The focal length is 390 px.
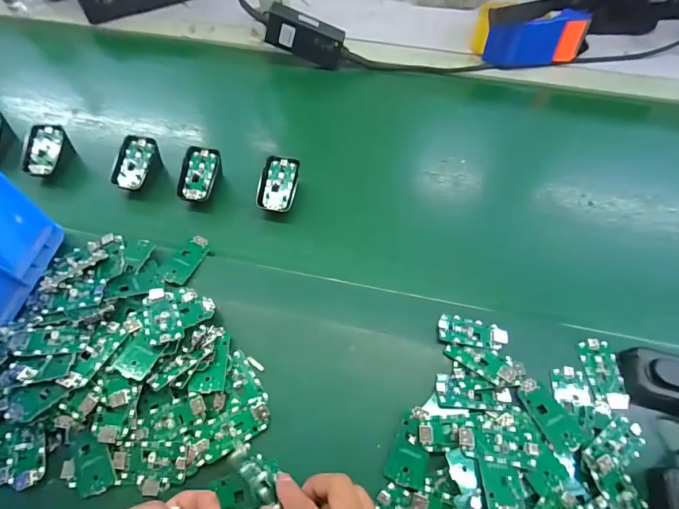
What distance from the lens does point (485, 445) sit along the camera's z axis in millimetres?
325

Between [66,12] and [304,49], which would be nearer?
[304,49]

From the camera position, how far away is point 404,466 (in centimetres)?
32.9

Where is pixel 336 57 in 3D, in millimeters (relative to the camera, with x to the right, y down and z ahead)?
(-6, -303, 623)

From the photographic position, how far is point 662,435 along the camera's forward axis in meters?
0.35

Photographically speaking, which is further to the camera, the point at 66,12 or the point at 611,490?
the point at 66,12

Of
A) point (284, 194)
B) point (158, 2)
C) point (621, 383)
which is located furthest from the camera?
point (158, 2)

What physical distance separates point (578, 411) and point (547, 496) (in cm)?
8.2

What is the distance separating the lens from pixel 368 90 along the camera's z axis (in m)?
0.80

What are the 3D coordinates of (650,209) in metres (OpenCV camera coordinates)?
(0.383, -0.055, 0.496)

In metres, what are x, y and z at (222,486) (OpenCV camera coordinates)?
(-0.097, 0.193, 0.316)

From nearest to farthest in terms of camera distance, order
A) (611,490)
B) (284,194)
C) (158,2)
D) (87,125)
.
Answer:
(611,490)
(284,194)
(87,125)
(158,2)

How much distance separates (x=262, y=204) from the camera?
1.523 ft

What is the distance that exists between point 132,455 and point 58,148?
1.329 feet

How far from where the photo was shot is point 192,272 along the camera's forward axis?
1.395ft

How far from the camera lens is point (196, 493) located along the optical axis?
0.883 feet

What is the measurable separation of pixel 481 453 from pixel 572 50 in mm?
613

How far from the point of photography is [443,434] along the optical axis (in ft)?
1.11

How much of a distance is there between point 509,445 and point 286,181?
35.6cm

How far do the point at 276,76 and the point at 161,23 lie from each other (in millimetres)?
221

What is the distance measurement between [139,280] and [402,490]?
0.32 meters

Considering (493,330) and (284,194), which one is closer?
(493,330)

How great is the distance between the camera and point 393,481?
32.6 centimetres
